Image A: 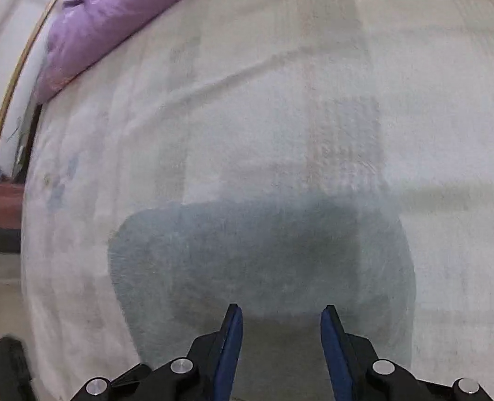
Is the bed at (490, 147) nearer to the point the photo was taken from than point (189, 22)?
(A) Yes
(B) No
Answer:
A
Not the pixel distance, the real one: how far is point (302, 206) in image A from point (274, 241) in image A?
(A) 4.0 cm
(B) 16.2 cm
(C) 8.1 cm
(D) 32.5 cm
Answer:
A
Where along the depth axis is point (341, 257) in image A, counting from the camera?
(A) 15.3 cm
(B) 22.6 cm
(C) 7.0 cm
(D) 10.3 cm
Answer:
B
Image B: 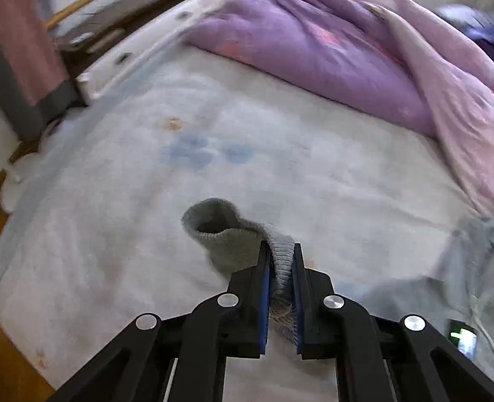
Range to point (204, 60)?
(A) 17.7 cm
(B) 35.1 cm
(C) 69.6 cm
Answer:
C
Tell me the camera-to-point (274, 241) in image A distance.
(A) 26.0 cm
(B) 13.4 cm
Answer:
A
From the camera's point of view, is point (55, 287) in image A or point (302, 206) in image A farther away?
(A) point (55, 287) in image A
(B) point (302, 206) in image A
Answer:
A
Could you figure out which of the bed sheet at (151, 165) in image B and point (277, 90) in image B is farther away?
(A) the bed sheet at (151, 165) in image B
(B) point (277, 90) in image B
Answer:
B
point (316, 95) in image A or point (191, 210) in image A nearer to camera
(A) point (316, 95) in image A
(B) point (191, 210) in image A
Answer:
A
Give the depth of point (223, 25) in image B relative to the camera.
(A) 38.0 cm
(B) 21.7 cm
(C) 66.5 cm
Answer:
C
